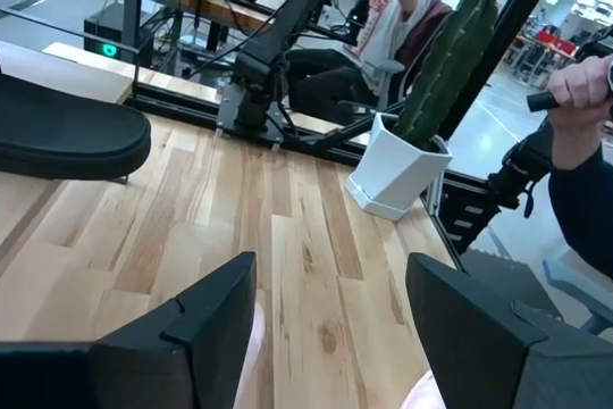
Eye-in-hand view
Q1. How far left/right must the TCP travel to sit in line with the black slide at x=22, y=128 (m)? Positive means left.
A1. +0.205

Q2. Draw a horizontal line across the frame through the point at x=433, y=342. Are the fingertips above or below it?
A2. above

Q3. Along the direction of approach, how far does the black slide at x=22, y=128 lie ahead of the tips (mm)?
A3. 156

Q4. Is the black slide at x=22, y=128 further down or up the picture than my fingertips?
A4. up

